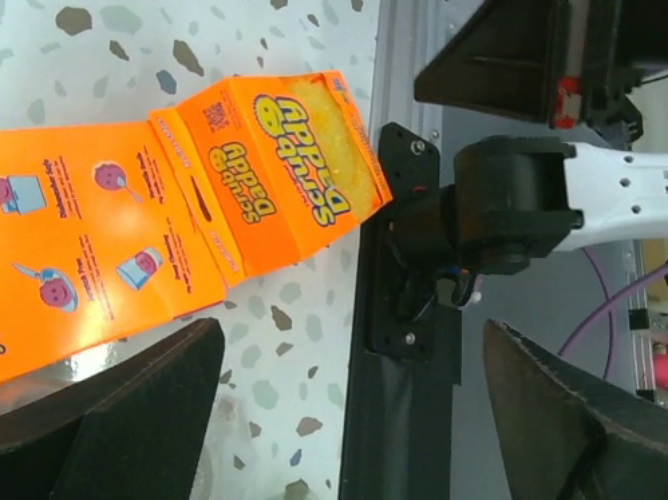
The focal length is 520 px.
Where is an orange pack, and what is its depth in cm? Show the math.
Position in the image: (90, 235)
Endpoints: (103, 126), (173, 317)
Size in pixels = sqrt((173 - 103)^2 + (317 - 126)^2) = 203 px
Actual size: about 10.0 cm
Distance = focal length * actual size / size in pixels = 520 * 10.0 / 203 = 25.6 cm
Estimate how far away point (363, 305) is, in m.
0.404
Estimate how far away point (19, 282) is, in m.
0.217
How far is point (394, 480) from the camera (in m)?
0.386
